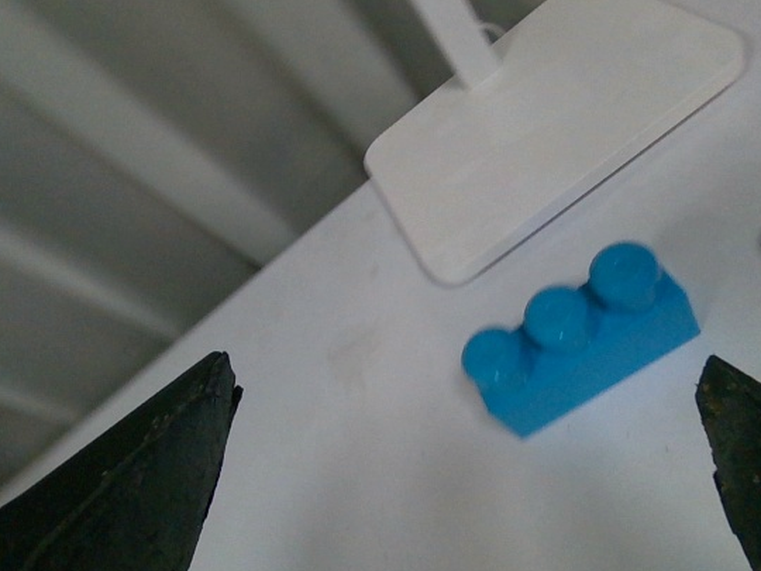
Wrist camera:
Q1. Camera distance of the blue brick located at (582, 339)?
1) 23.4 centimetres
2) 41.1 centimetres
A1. 1

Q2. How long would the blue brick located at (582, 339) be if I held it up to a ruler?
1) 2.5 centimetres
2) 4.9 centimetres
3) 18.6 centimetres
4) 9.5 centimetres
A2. 4

